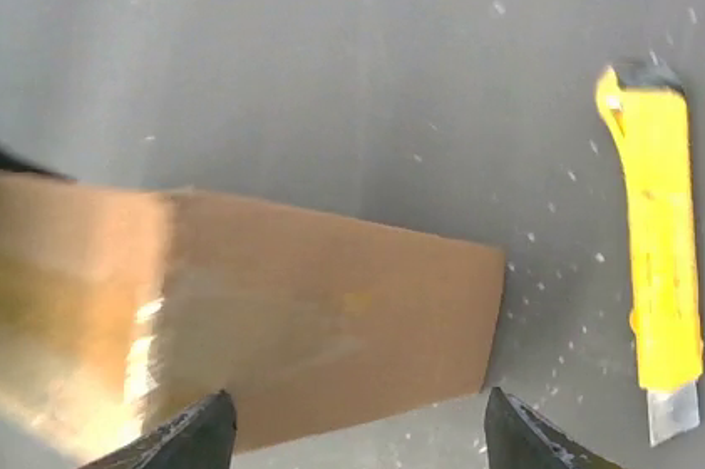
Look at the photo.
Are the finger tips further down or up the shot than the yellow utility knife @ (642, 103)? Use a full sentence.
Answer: In the shot, the finger tips appear further down.
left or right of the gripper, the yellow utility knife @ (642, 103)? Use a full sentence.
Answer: Relative to the gripper, the yellow utility knife is on the right.
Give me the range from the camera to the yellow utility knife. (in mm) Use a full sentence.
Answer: Looking through the camera, the yellow utility knife is about 256 millimetres away.
